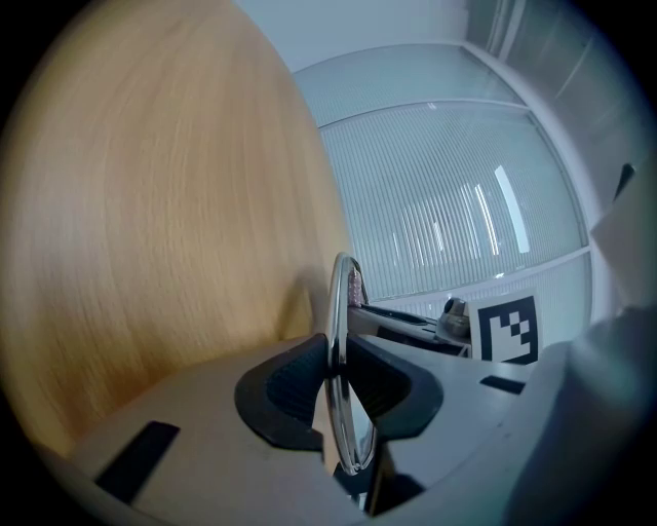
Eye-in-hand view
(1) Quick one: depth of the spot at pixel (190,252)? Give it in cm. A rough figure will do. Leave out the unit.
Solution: 7
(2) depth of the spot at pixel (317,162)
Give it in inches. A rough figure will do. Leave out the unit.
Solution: 15
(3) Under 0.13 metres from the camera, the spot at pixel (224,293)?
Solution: yes
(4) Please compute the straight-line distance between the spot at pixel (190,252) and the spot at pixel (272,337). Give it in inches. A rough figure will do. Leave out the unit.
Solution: 4
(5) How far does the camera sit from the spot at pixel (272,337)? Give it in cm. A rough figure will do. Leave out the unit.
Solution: 13
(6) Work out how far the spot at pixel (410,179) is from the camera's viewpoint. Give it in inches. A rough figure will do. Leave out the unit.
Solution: 25
